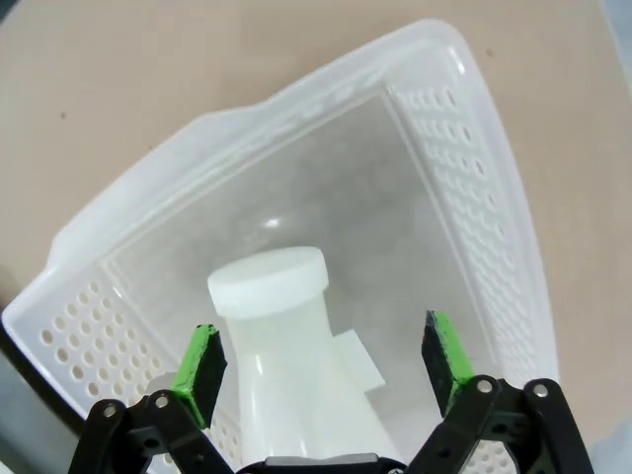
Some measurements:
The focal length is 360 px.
<question>what's the real distance the spot at pixel (x=564, y=259) to the spot at pixel (x=537, y=63)</question>
<answer>That's roughly 11.9 cm.</answer>
<question>Please report the distance between the lens and the spot at pixel (x=564, y=259).</question>
<answer>Roughly 18.6 cm from the viewpoint.</answer>
<question>Estimate the distance from the camera to the spot at pixel (x=182, y=100).</question>
<answer>Looks like 15.4 cm.</answer>
<question>i need the depth for the spot at pixel (x=268, y=297)</question>
<answer>That's 13.4 cm.</answer>
<question>The spot at pixel (x=431, y=276) is further than the spot at pixel (x=515, y=270) by how much?</question>
<answer>My estimate is 6.9 cm.</answer>
<question>Report the depth value at the spot at pixel (x=457, y=442).</question>
<answer>7.0 cm from the camera.</answer>
<question>Along the viewing direction, how far away is the spot at pixel (x=537, y=63)?</question>
<answer>It's 14.3 cm away.</answer>
<question>Between the spot at pixel (x=431, y=276) and the spot at pixel (x=457, y=442), how far is it?</question>
<answer>12.7 cm</answer>
